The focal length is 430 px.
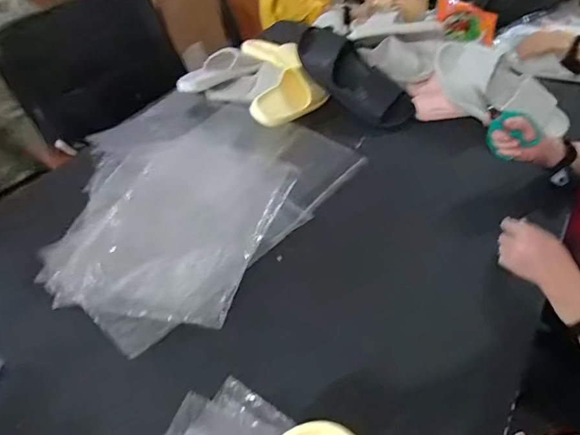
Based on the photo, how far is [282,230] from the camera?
2.641 ft

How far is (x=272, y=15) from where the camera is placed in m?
1.66

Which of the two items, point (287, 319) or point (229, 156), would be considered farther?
point (229, 156)

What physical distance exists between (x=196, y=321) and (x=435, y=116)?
728mm

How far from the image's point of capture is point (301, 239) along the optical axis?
2.662 feet

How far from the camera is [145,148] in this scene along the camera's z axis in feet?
3.32

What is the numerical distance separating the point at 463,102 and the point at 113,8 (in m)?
1.01

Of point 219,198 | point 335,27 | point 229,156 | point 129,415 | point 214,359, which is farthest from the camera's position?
point 335,27

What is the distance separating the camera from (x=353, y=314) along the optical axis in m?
0.80

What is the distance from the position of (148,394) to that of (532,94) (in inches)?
38.72

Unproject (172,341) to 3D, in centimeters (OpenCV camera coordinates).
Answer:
(-19.5, 20.8, 74.7)

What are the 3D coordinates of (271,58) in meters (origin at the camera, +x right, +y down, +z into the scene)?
(-0.046, -0.421, 1.163)

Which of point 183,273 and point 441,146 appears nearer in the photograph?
point 183,273

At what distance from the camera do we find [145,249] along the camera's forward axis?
78.3 centimetres

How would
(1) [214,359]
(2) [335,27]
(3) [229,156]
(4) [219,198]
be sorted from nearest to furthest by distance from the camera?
1. (1) [214,359]
2. (4) [219,198]
3. (3) [229,156]
4. (2) [335,27]

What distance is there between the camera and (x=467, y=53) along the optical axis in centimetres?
94.9

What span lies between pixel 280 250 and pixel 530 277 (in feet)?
1.38

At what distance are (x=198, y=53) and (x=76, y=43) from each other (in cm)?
45.9

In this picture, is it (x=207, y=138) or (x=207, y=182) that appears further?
(x=207, y=138)

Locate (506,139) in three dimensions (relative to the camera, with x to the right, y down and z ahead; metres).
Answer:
(0.396, -0.144, 0.762)

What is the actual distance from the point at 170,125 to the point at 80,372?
61.4cm

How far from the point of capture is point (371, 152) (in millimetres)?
1052

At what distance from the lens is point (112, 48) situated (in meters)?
1.34
